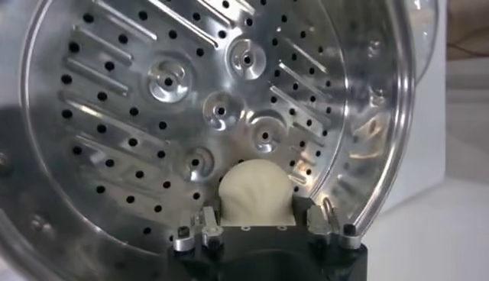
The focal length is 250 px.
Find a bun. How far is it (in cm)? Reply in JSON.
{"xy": [256, 195], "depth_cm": 22.0}
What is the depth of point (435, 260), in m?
0.41
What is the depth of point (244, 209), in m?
0.22
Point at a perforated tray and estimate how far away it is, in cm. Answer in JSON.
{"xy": [191, 107], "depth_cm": 21.4}
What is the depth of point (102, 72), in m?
0.18
